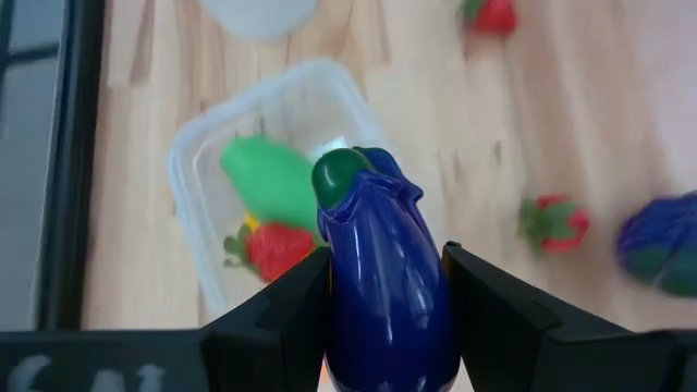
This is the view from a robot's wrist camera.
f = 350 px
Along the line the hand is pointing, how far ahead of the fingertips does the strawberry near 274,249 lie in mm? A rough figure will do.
Roughly 65 mm

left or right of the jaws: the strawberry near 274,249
Left

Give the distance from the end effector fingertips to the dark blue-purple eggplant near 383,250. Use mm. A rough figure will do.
Roughly 28 mm

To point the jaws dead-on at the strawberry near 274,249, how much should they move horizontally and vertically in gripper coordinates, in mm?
50 mm to the left, 31 mm down

